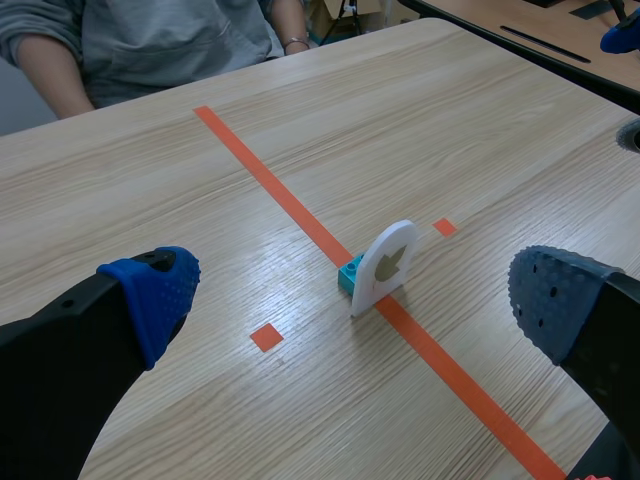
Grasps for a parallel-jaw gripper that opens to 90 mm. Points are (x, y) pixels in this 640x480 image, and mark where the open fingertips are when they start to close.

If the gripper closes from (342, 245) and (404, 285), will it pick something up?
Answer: Yes

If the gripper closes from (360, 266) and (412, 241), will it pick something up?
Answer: No

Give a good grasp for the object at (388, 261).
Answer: [[346, 278], [424, 235]]

